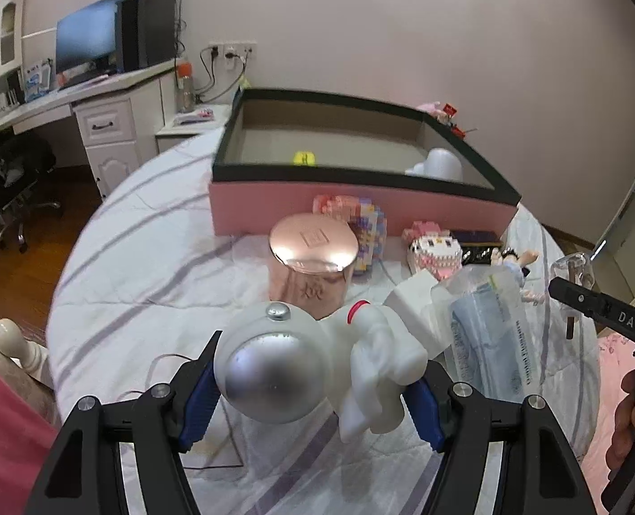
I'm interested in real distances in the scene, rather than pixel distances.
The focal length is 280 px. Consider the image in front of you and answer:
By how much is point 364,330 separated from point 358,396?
23 millimetres

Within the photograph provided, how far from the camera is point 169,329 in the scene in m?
0.135

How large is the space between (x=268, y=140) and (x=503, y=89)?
1576 millimetres

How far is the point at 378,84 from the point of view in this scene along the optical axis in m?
1.160

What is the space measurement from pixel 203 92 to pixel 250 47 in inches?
13.25

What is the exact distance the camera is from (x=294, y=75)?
1132mm

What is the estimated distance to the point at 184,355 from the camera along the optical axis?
127 mm

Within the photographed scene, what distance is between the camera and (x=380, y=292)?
0.181 metres

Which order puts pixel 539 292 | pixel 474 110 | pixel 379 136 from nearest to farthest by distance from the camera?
pixel 539 292
pixel 379 136
pixel 474 110

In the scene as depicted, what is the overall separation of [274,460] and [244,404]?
0.047 m

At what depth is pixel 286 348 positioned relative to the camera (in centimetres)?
8.2

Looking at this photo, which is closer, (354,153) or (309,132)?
(354,153)

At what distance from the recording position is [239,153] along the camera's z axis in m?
0.279

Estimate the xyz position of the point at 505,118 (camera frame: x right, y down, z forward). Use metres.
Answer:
(1.113, -0.826, 1.201)

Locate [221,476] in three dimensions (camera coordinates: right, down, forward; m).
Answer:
(-0.042, 0.098, 0.089)

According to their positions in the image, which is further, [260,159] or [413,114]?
[413,114]

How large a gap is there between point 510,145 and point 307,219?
1.830 m

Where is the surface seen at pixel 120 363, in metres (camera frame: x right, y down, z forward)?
(-0.106, 0.057, 0.114)

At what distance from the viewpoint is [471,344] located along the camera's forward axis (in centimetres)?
11.7

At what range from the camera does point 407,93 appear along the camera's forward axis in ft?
3.881

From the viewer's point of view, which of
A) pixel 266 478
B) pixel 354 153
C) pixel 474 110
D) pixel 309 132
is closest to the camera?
pixel 266 478

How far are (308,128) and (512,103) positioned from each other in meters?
1.566

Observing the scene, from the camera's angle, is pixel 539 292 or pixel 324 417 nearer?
pixel 324 417
